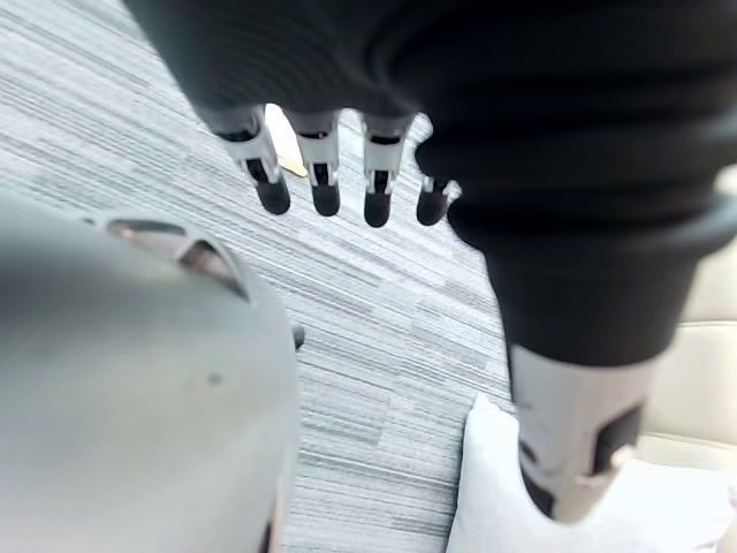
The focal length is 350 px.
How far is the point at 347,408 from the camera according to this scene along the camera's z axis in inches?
21.34

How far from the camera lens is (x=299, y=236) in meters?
0.555

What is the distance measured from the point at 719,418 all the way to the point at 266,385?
669 mm

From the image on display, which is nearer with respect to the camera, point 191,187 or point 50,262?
point 50,262

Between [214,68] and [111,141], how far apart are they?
544mm

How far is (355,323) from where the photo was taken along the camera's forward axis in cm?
56.7

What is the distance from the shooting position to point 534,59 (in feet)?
0.140

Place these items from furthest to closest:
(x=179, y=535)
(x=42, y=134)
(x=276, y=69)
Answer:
(x=42, y=134) > (x=179, y=535) > (x=276, y=69)

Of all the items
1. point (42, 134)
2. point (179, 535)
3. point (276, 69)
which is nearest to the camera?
point (276, 69)

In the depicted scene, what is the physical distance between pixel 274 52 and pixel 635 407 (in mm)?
94

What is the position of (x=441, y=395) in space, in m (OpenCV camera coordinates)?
(0.112, 0.189, 0.607)

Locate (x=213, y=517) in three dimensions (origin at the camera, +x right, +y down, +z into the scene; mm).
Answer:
(-54, 76, 114)

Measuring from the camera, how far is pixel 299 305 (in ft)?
1.767

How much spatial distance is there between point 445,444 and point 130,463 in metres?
0.571

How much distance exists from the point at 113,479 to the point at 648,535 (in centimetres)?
56.6

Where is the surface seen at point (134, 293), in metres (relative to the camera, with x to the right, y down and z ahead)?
(-0.088, 0.002, 0.126)

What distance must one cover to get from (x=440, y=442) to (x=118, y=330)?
57.2cm

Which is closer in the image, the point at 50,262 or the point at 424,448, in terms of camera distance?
the point at 50,262

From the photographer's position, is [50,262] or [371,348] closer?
[50,262]

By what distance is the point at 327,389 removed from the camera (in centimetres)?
53.5

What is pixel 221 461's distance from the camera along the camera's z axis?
0.401 feet

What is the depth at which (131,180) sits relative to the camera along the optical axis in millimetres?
478

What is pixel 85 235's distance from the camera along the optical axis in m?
0.132
